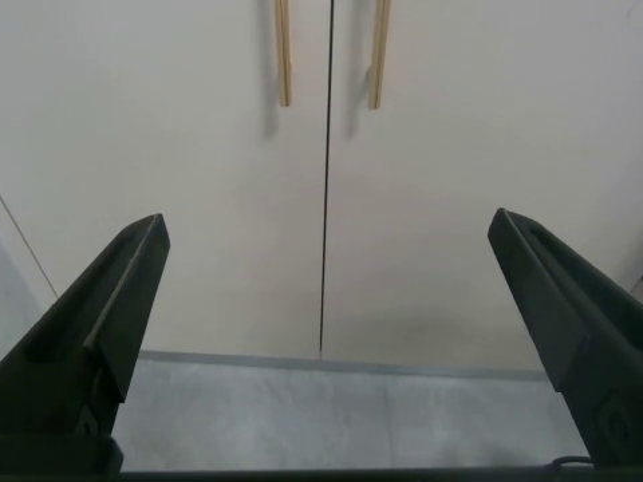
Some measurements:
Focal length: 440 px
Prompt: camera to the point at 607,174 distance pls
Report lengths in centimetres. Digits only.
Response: 46.5

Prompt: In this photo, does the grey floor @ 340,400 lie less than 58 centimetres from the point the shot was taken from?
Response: no

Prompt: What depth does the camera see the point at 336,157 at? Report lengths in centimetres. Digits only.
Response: 44.6

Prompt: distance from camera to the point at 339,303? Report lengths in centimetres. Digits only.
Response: 60.0

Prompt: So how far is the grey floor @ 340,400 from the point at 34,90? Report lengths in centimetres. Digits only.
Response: 64.2

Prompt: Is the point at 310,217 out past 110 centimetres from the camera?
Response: no

